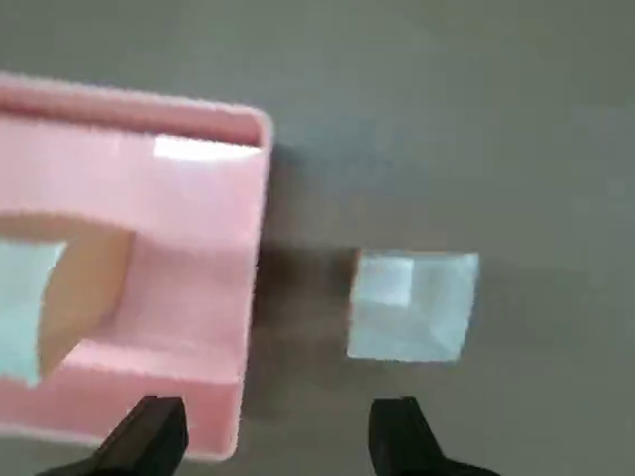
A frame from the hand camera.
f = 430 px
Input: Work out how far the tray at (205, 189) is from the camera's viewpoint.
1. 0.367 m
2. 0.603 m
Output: 1
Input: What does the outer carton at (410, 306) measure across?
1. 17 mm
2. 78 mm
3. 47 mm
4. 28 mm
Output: 2
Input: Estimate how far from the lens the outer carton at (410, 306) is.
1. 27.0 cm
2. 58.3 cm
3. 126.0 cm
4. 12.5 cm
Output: 1
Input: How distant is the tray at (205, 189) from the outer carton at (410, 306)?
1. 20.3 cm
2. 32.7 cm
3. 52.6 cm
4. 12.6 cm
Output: 1
